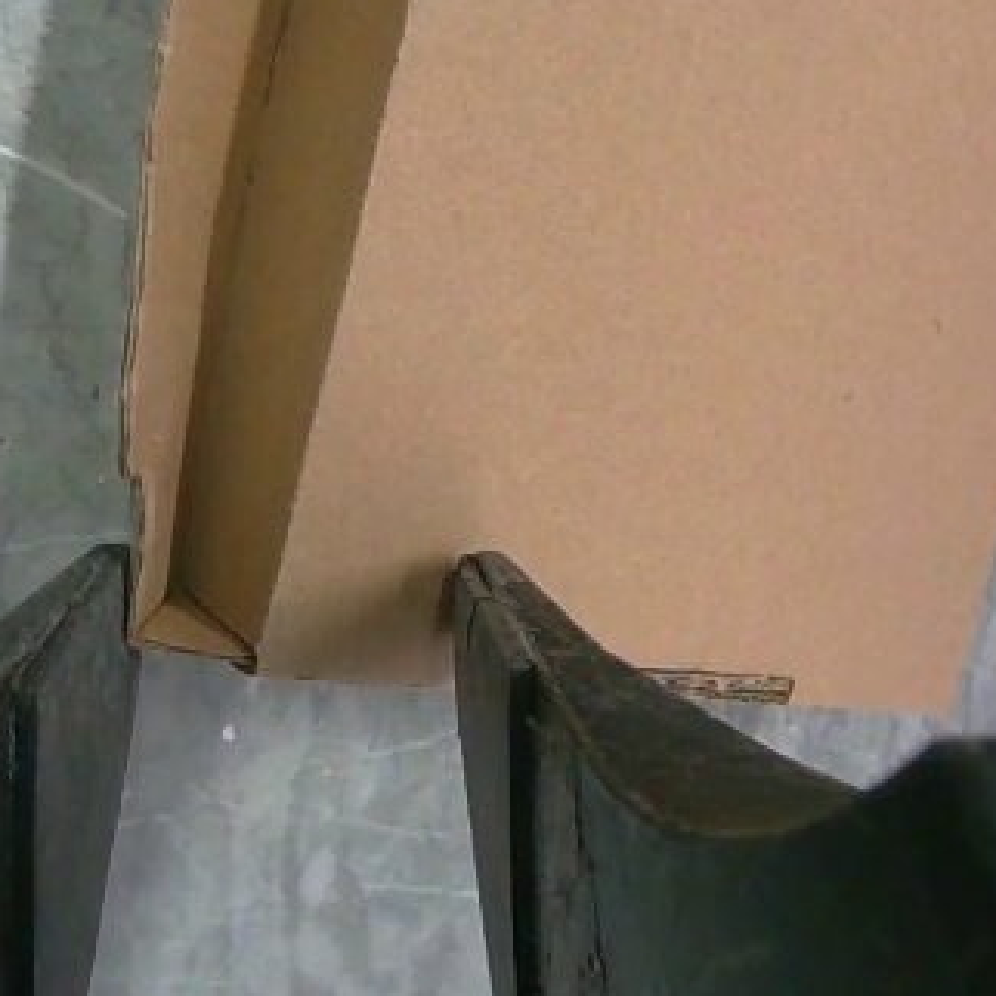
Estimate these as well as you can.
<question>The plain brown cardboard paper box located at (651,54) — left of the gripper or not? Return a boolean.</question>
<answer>False</answer>
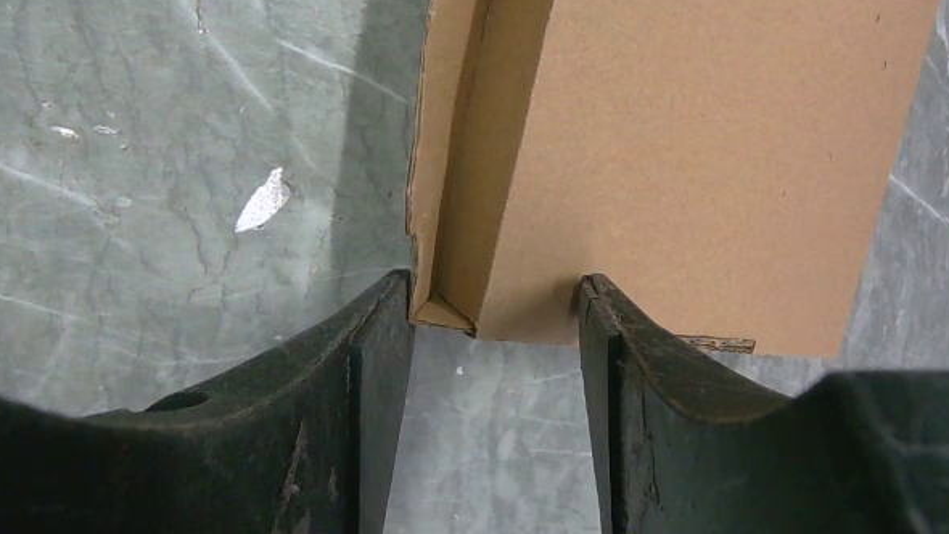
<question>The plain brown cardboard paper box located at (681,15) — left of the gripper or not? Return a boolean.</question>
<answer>False</answer>
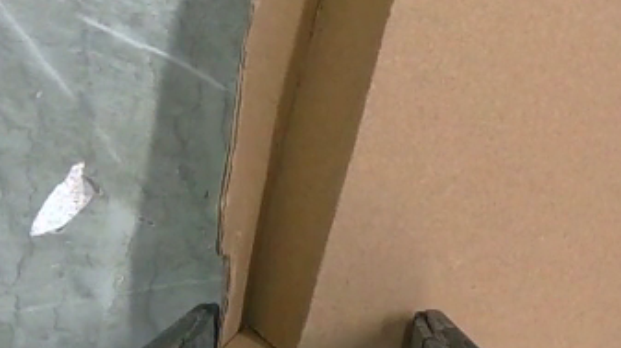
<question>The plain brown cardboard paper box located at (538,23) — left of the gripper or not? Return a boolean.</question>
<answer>False</answer>
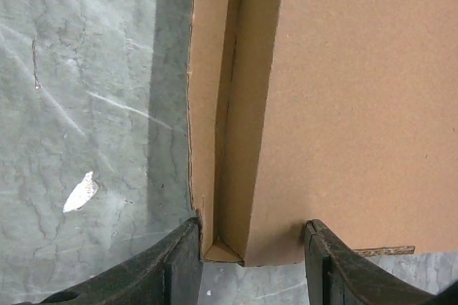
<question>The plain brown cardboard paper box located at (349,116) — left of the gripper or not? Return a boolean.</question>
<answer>False</answer>
